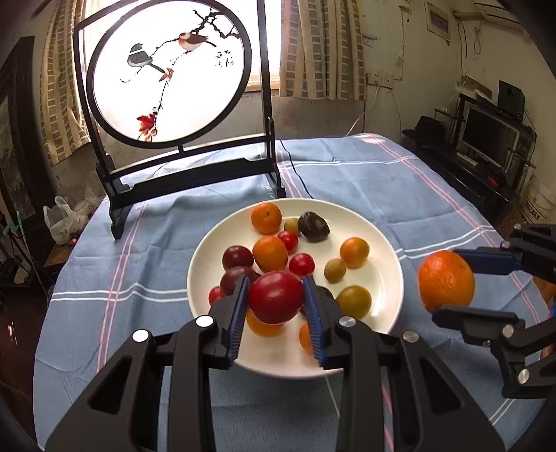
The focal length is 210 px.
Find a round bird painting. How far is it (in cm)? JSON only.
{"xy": [170, 70], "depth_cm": 25.1}
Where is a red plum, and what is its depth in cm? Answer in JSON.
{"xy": [276, 301], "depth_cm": 10.4}
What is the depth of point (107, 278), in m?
0.259
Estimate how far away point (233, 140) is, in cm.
36.5
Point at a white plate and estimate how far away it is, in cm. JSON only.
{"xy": [382, 278], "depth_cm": 23.8}
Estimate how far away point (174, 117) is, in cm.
31.0
